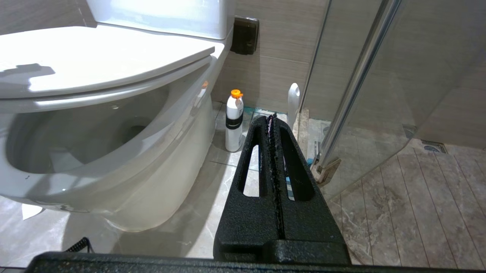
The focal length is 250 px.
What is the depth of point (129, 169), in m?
0.438
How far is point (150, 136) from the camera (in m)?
0.457
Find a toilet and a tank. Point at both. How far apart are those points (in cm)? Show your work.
Toilet: at (107, 118), depth ≈ 66.7 cm
Tank: at (201, 18), depth ≈ 67.4 cm
Difference in the image plane ≈ 37.8 cm
Depth difference = 67.4 - 66.7 = 0.7 cm
Straight-line distance = √(difference in the image plane² + depth difference²) = √(37.8² + 0.7²) = 37.8 cm
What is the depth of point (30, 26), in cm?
81.8
